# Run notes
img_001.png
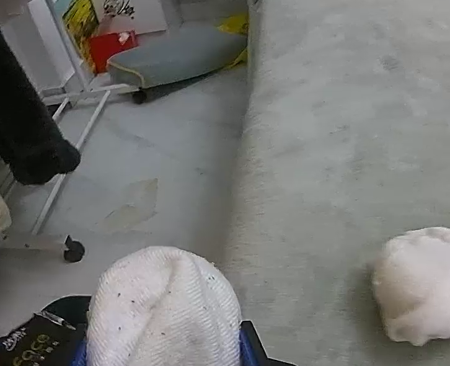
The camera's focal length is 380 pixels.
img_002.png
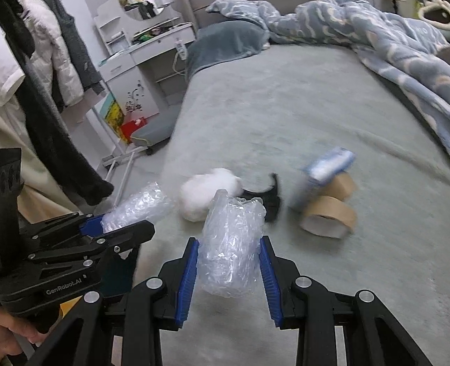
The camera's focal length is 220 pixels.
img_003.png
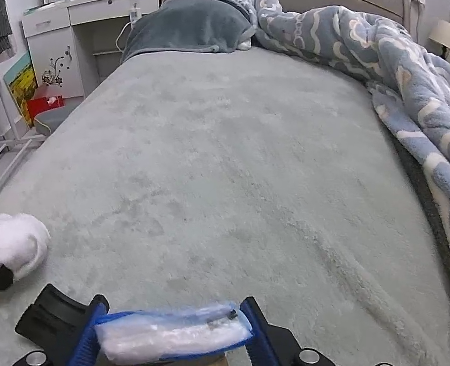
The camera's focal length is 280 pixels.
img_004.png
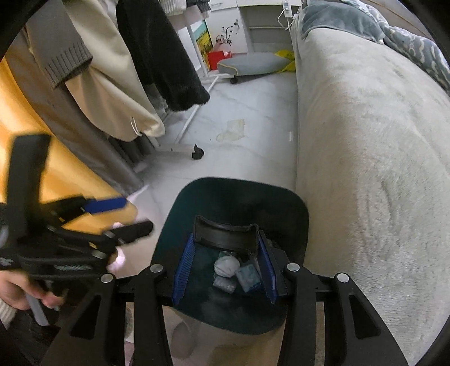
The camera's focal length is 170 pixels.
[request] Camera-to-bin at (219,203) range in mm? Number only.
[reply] 369
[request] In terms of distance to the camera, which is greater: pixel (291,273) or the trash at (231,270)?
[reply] trash at (231,270)
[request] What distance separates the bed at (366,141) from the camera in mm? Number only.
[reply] 118
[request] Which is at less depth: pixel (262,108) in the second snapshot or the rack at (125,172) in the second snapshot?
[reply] pixel (262,108) in the second snapshot
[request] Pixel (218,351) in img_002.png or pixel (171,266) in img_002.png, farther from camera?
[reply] pixel (218,351) in img_002.png
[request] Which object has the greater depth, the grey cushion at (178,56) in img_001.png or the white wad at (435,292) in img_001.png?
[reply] grey cushion
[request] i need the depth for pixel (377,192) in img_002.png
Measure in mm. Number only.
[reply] 193
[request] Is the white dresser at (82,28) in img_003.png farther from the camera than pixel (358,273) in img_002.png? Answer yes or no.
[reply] Yes.
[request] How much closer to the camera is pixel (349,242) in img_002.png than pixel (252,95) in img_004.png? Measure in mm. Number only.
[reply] 698
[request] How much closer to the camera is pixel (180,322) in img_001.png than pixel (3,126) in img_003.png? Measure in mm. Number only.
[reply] 947
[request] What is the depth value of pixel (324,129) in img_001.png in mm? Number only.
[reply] 318
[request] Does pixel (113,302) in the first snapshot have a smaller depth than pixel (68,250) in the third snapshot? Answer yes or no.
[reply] Yes.
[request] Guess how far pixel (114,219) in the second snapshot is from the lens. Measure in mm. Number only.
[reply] 167
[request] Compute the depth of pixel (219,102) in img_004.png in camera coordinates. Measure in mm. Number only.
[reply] 896
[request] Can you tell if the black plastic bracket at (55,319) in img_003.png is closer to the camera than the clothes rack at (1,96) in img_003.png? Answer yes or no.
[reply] Yes.
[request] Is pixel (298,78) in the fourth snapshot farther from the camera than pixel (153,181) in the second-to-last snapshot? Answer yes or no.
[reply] Yes.
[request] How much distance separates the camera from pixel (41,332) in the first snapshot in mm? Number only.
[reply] 197
